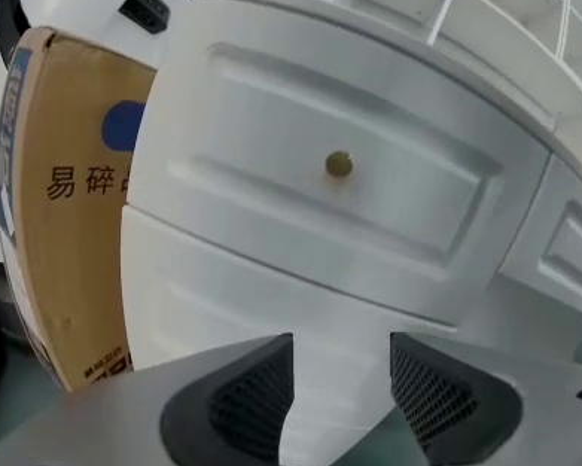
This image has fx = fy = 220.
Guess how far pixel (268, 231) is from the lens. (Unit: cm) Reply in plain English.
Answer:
Around 19.6 centimetres.
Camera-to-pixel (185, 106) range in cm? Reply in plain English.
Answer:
It's about 17.8 centimetres away.
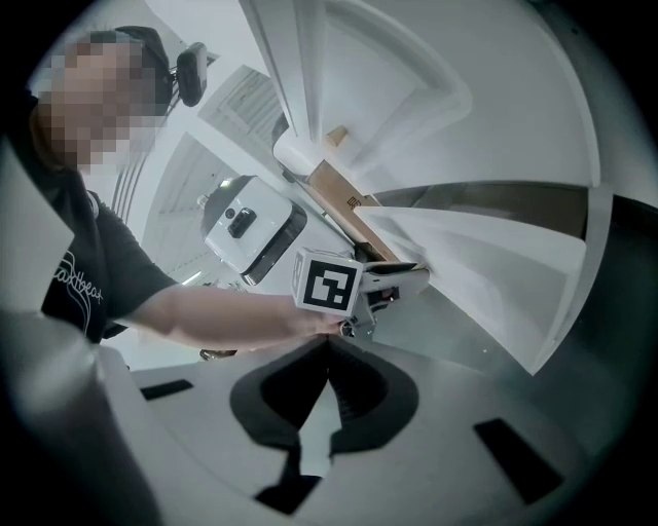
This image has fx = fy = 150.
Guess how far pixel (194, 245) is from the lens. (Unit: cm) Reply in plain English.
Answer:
Around 333.3 centimetres.
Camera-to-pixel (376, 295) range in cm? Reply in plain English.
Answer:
It's about 19.3 centimetres away.
